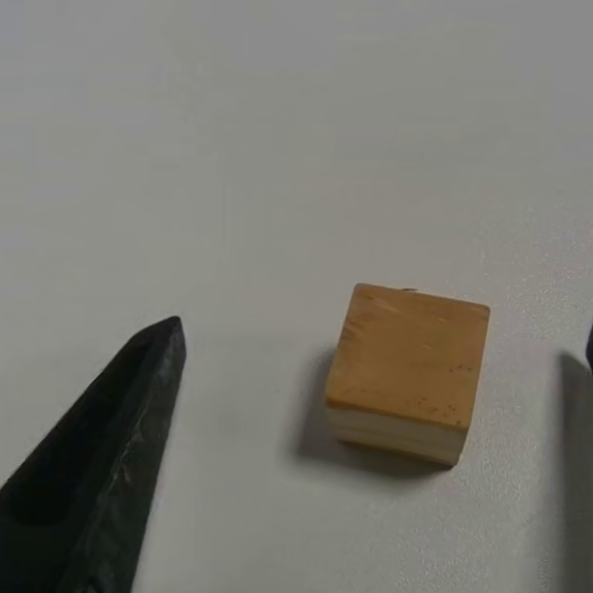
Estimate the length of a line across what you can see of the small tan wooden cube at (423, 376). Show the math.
Real size ≈ 2.6 cm
Opposite edges: (332, 356), (477, 388)
Size in pixels = √((477 - 332)² + (388 - 356)²) = 148 px
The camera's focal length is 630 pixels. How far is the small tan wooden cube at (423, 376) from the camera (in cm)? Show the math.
Distance = focal length · real size / size in pixels = 630 · 2.6 / 148 = 11.1 cm
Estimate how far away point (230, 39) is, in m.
0.185
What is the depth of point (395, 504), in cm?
12.9
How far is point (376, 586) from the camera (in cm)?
12.2
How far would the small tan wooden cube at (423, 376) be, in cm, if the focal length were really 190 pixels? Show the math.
Distance = focal length · real size / size in pixels = 190 · 2.6 / 148 = 3.3 cm
